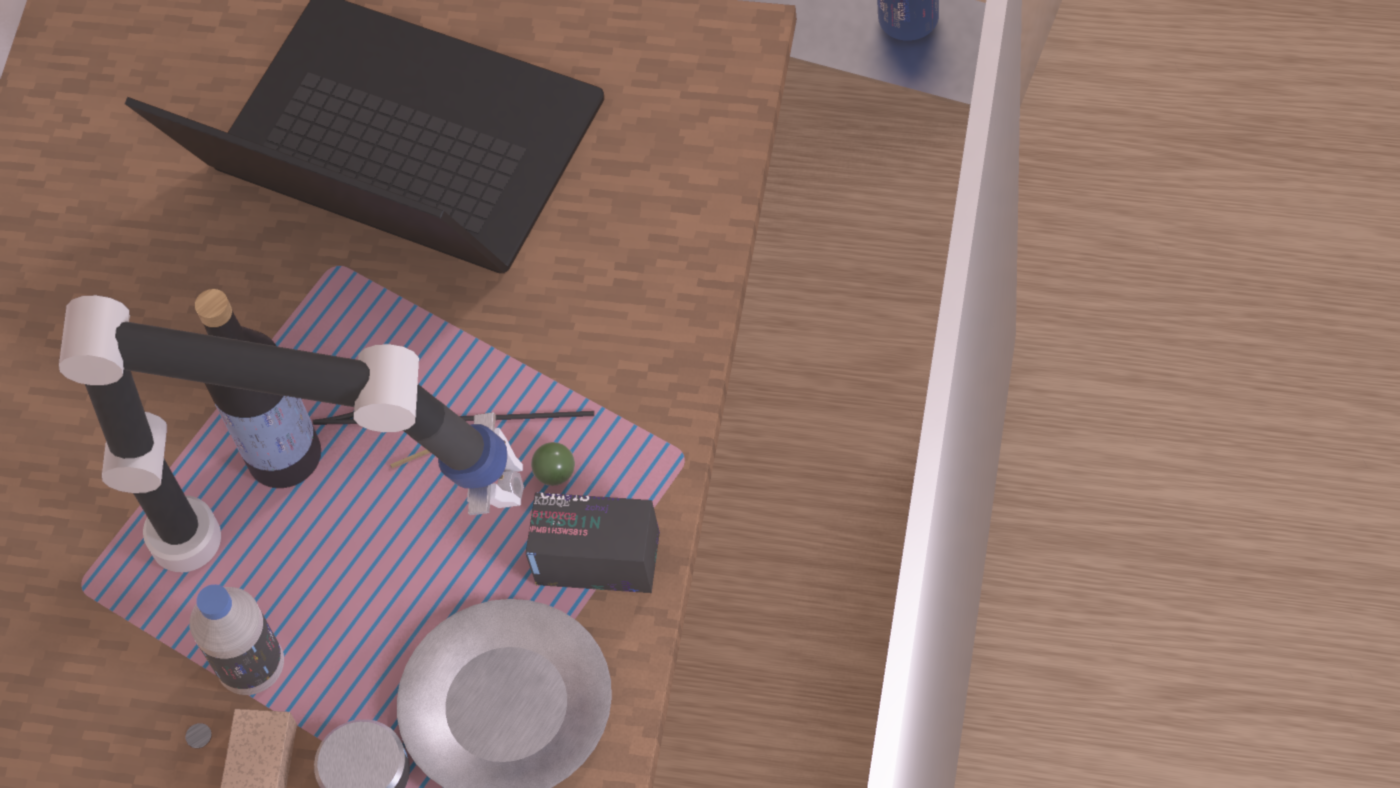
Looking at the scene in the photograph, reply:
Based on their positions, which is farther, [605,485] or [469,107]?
[469,107]

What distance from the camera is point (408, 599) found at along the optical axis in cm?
273.5

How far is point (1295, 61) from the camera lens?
3.75m

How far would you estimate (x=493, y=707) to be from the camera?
8.759ft

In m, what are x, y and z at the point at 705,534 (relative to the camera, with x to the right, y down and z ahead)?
(0.007, 0.174, 3.505)

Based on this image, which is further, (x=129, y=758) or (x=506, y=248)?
(x=506, y=248)

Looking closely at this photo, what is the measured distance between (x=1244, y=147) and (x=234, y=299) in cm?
144.3

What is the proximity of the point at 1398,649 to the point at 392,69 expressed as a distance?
4.478ft

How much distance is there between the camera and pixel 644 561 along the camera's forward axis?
265.6 cm

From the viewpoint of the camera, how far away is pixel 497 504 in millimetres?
2656

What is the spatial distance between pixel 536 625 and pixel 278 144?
63.3 centimetres

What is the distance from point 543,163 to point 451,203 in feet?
0.34

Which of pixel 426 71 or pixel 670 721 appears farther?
pixel 670 721

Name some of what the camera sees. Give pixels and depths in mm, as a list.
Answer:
- plate [504,697]: 2674 mm
- box [593,542]: 2664 mm

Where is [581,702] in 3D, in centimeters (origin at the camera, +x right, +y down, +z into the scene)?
(-11.1, 28.9, 265.8)

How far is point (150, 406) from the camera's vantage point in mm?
2863

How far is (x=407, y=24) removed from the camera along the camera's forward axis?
3045 millimetres

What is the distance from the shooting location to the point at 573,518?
2.68 m
